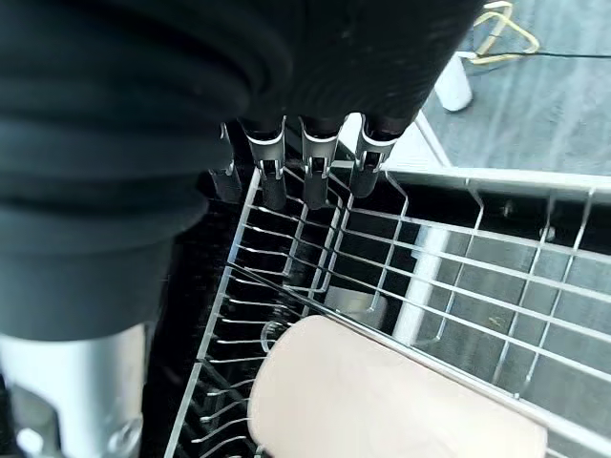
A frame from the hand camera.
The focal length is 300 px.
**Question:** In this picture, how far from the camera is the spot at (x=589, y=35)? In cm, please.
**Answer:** 52.3 centimeters

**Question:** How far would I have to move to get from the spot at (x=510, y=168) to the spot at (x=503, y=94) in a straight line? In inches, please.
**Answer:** 6.2 inches

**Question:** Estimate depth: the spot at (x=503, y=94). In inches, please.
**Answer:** 23.5 inches

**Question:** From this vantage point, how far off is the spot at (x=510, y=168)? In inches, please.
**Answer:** 22.3 inches

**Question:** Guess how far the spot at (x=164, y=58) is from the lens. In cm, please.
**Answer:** 4.2 centimeters

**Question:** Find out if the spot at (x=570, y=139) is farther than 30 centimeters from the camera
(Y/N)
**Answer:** Y

